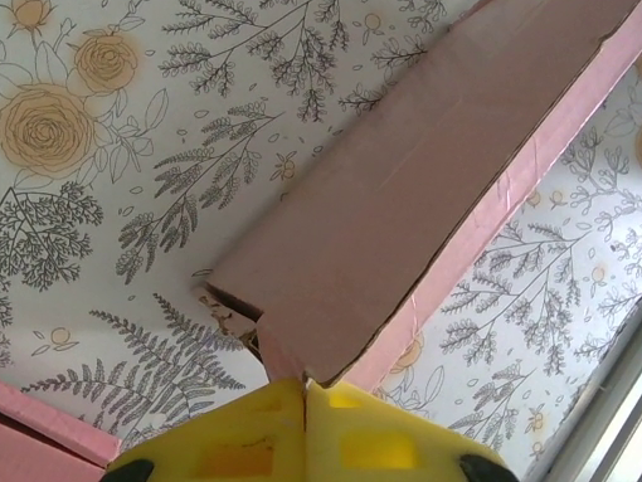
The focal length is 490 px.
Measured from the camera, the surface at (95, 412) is 21 cm away.
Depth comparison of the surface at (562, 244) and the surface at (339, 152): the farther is the surface at (562, 244).
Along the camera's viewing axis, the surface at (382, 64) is 26 cm out.
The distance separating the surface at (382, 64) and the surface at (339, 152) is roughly 6 cm.
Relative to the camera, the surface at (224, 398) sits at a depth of 23 cm.
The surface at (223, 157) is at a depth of 23 cm.
